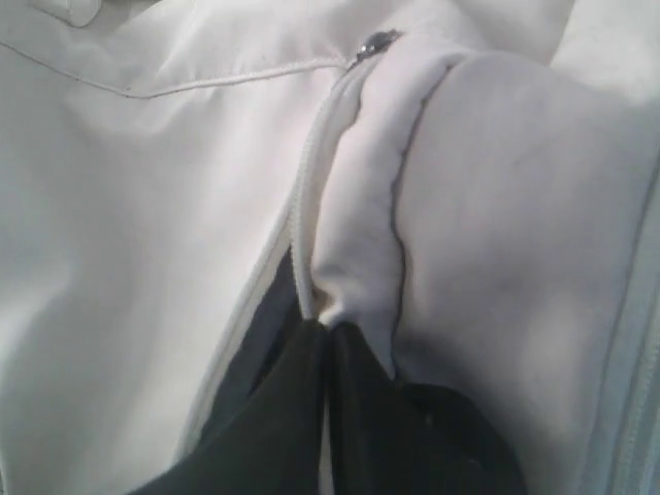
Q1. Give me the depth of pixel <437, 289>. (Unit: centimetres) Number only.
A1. 11.8

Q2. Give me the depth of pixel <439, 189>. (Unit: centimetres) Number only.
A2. 11.9

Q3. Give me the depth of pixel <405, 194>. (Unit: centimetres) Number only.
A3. 12.0

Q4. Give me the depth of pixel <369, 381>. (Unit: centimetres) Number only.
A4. 8.9

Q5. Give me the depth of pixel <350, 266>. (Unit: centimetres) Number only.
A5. 11.6

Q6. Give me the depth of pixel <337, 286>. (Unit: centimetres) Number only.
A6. 11.3

